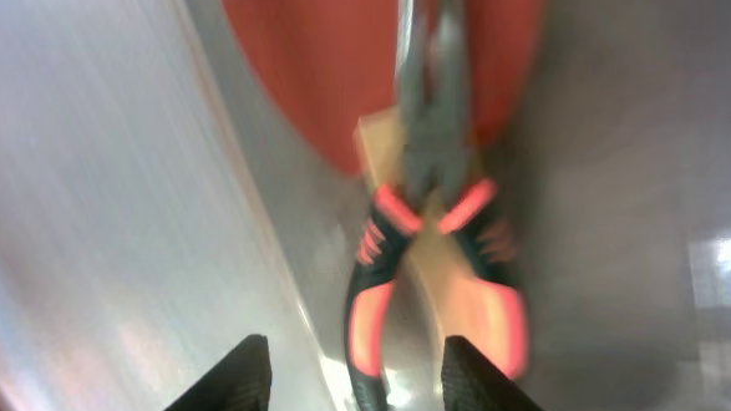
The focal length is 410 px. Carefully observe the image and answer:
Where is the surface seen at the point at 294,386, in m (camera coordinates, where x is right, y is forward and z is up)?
(-0.035, 0.196, -0.089)

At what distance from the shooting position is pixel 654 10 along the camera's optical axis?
0.393 ft

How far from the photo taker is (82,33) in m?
0.16

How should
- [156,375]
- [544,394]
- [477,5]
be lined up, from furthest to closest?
[156,375]
[544,394]
[477,5]

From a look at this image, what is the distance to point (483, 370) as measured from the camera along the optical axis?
2.90 inches

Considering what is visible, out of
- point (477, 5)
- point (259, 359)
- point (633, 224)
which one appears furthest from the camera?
point (633, 224)

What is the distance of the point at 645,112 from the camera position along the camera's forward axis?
0.421 feet

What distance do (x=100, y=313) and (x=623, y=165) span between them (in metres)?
0.25

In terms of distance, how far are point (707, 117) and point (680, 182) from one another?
0.82 inches

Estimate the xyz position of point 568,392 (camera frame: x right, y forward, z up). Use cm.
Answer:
(8.2, 16.5, -7.6)

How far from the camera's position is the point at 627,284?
5.77 inches

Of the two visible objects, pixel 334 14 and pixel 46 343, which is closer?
pixel 334 14

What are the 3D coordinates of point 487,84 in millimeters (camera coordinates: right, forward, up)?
(38, 128, 38)

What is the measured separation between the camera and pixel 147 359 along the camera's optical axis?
0.21 meters

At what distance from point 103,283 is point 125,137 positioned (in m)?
0.08

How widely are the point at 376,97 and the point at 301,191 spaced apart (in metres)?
0.05

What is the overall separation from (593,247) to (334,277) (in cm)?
9.9

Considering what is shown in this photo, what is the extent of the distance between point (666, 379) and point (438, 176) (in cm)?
12.3

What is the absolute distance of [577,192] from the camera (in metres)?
0.14

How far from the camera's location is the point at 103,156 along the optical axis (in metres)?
0.18

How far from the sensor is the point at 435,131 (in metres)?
0.12

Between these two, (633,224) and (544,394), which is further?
(544,394)

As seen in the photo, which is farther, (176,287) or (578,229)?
(176,287)
